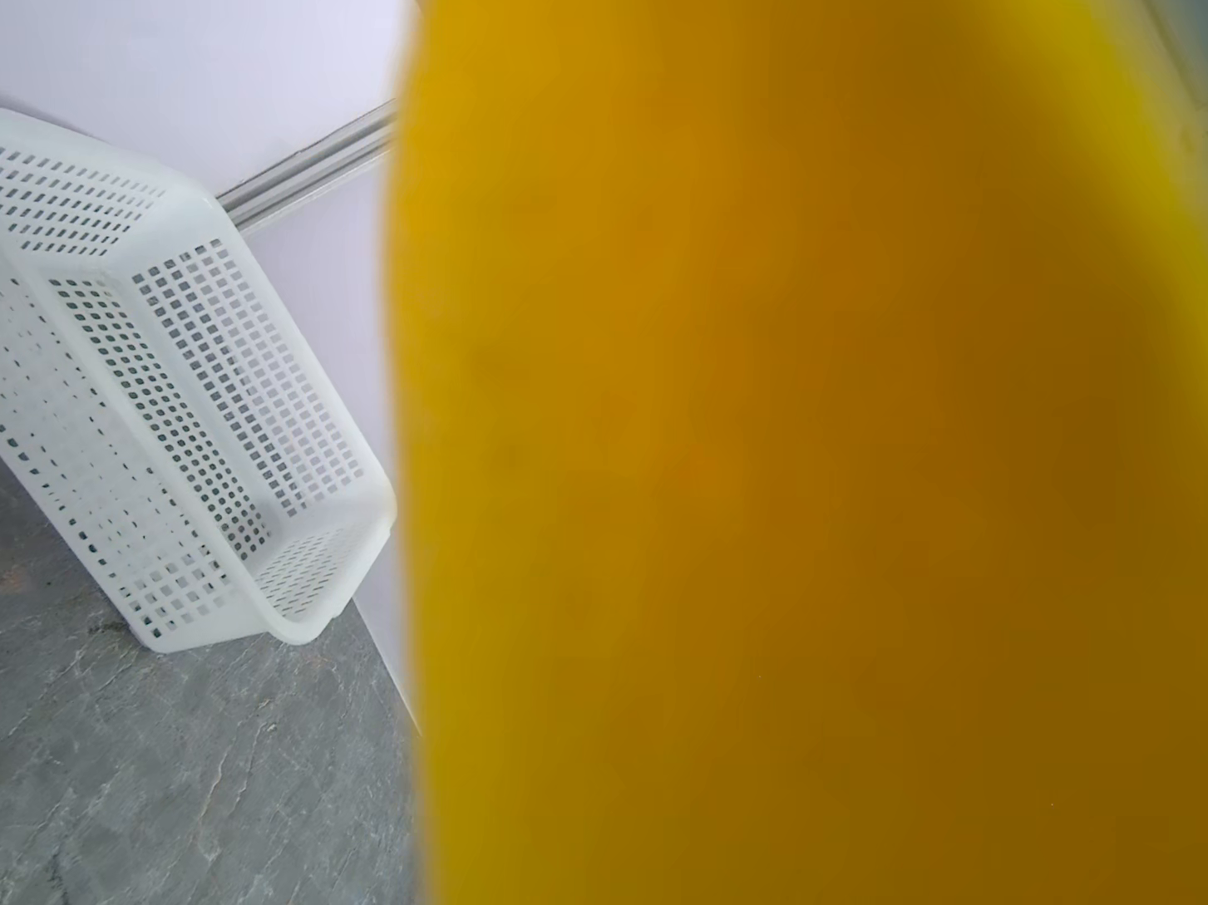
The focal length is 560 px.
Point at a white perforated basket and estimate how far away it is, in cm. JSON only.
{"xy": [214, 553], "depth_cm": 33.2}
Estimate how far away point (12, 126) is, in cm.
33.0
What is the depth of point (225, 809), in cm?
37.4
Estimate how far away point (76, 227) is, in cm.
42.6
